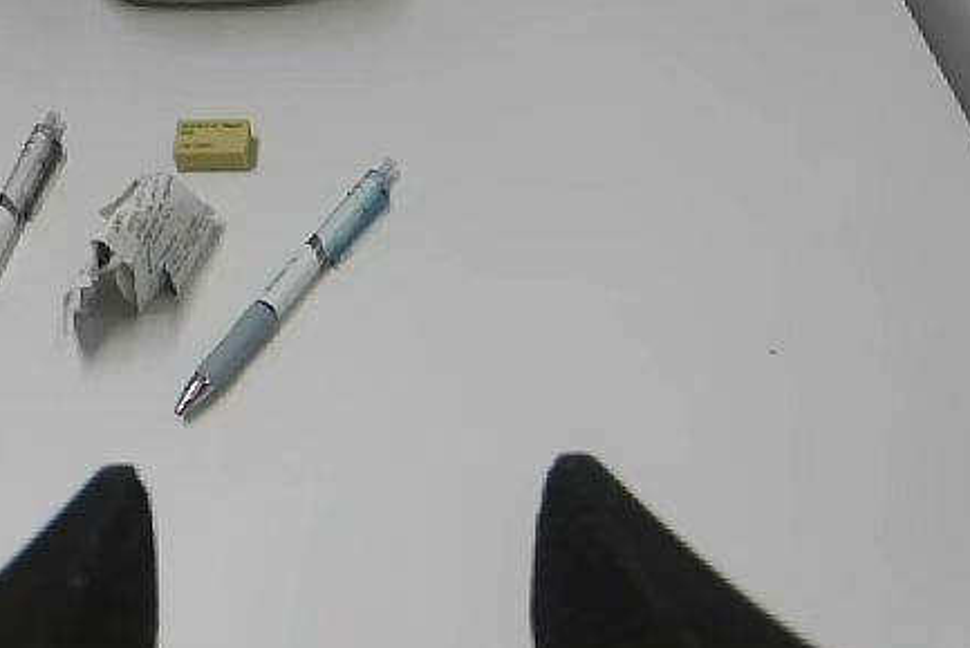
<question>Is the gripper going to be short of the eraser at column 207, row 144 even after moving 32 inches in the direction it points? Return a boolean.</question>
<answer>False</answer>
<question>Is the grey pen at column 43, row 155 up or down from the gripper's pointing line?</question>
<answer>Down.</answer>
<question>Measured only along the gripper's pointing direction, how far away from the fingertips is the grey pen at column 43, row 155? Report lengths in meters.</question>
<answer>0.361 meters.</answer>
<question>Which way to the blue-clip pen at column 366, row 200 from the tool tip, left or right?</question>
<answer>Right.</answer>
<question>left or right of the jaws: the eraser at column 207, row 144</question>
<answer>Left.</answer>
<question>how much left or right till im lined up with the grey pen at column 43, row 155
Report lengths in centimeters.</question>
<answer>12.3 centimeters left.</answer>
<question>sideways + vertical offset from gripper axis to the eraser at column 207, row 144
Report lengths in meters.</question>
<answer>0.053 meters left, then 0.054 meters down.</answer>
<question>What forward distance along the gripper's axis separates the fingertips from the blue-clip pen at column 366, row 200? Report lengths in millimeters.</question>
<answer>325 millimeters.</answer>
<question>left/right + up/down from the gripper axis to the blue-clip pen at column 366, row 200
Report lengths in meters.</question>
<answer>0.014 meters right, then 0.069 meters down.</answer>
